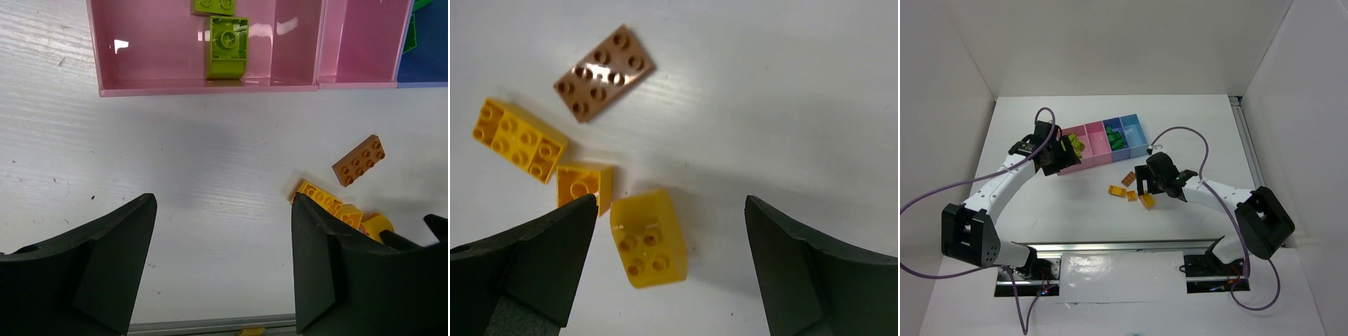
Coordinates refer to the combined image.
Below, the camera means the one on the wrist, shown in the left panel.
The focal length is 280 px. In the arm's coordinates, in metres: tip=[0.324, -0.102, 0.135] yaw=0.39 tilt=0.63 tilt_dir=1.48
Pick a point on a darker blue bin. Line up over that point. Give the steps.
Darker blue bin: pixel (423, 67)
Spot straight below the gripper: (176, 147)
Error right in the image ≈ 0.241 m
Error up in the image ≈ 0.074 m
Image right, in the arm's axes = (cos(yaw), sin(yaw)) = (cos(0.39), sin(0.39)) = (0.925, 0.380)
Image up, in the arm's axes = (-sin(yaw), cos(yaw)) = (-0.380, 0.925)
Move = error right * image right + error up * image up = 0.241 * (0.925, 0.380) + 0.074 * (-0.380, 0.925) = (0.195, 0.160) m
Goal = tip + move = (0.324, -0.102) + (0.195, 0.160) = (0.519, 0.058) m
Distance to move = sqrt(0.195^2 + 0.160^2) = 0.252 m
Lined up already (within 0.02 m)? 0.252 >= 0.02, so no
